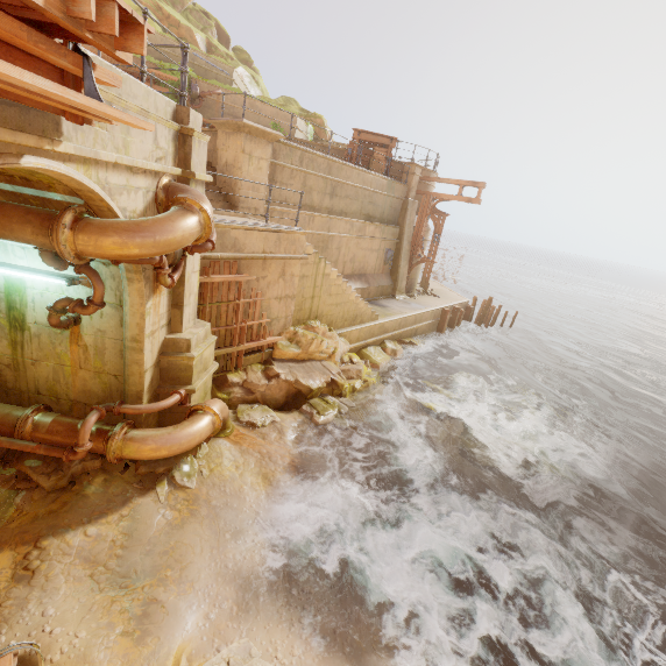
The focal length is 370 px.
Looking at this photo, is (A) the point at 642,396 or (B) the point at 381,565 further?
(A) the point at 642,396

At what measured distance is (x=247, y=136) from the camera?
1061 cm

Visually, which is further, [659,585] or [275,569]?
[659,585]

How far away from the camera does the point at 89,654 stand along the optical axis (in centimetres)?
431

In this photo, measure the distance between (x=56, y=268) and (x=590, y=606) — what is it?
36.1 feet

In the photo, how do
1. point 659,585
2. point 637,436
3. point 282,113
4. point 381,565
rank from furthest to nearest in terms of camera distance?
point 282,113
point 637,436
point 659,585
point 381,565

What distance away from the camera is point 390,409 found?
1220 cm

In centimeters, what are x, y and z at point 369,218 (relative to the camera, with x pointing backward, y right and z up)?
(-1780, 176, 550)

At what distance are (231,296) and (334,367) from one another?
4.40 meters

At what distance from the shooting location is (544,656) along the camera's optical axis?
6256 millimetres

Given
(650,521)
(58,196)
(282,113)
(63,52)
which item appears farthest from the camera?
(282,113)

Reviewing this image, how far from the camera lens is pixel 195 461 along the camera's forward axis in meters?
7.60

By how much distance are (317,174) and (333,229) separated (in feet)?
8.00

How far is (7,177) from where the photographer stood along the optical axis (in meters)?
4.70

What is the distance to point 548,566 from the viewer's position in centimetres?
793

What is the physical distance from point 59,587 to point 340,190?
1456 cm

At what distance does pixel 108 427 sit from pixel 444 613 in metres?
6.66

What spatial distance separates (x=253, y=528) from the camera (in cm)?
686

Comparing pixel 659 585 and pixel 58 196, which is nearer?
pixel 58 196

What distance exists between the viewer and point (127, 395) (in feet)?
21.7

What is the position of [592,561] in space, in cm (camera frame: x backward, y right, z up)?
(-833, 584, -515)

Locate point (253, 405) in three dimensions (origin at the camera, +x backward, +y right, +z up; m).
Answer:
(-9.74, -2.08, -1.89)

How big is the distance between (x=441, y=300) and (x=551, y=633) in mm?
17829
